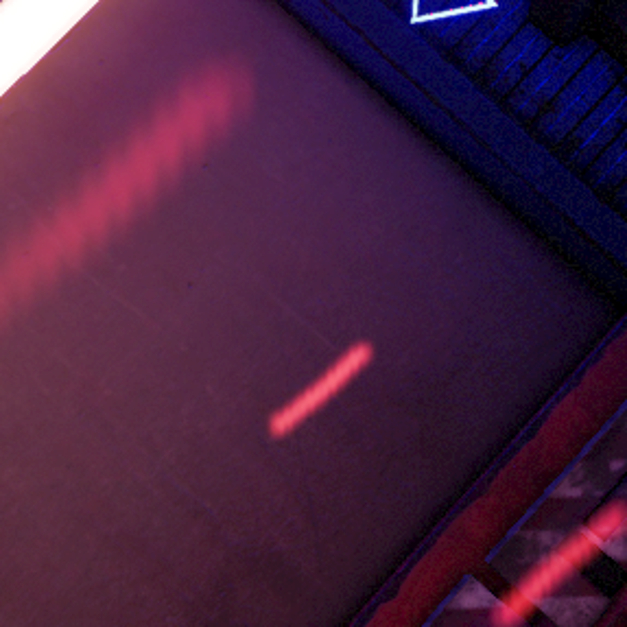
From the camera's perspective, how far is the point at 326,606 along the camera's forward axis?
21.5 ft

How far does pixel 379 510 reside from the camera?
687 centimetres

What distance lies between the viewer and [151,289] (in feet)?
25.6

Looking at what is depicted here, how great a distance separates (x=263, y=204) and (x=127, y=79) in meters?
1.95

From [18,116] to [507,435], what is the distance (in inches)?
238

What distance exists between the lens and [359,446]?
7.10 meters

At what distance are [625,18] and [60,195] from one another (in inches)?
232

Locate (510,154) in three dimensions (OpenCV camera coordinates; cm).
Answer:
(192, -147, 695)

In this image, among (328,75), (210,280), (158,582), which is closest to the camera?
(158,582)

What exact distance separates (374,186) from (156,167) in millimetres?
2291

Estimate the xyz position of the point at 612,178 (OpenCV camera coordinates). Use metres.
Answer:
(2.97, -1.31, 6.97)

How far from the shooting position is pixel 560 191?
679 cm

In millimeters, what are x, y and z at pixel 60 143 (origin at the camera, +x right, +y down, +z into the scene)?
(-2541, -1636, 8347)

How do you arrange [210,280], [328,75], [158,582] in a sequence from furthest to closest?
[328,75]
[210,280]
[158,582]

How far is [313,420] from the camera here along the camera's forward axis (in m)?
7.23

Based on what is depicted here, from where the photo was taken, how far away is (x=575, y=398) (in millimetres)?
6428

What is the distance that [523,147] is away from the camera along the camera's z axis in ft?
22.8

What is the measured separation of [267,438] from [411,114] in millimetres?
3688

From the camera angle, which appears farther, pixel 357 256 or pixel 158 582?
pixel 357 256

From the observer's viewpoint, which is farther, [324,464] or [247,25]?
[247,25]

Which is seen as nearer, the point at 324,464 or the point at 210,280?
the point at 324,464

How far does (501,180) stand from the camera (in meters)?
7.24

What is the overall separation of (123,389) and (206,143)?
2754 millimetres
